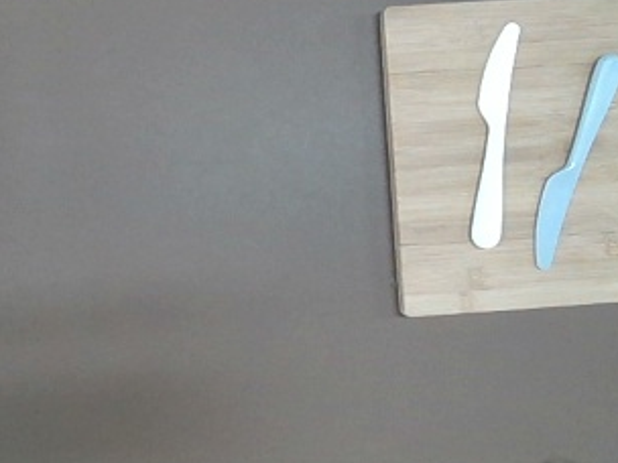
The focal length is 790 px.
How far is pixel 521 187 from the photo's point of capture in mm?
619

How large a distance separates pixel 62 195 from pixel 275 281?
0.177 m

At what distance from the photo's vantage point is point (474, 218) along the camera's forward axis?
614 millimetres

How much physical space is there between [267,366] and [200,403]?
0.059 meters

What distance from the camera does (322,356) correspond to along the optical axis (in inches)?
24.27

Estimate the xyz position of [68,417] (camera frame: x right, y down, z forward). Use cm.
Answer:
(-18.6, 14.3, 59.4)

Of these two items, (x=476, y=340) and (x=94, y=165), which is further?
(x=476, y=340)

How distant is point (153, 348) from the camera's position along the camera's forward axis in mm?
601

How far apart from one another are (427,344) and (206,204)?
0.203 meters

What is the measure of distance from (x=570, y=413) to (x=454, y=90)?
268mm

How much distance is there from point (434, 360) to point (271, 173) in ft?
0.631

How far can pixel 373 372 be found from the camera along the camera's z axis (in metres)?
0.622

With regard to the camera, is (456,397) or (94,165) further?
(456,397)

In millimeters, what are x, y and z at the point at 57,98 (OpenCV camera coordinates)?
(-193, -102, 587)

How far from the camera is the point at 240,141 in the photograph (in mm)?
604

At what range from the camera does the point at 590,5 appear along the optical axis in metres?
0.622

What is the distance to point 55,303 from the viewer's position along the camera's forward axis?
591 mm

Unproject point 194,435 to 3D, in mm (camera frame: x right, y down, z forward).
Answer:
(-89, 157, 606)

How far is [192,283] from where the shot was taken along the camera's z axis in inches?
23.74

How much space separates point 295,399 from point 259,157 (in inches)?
7.44
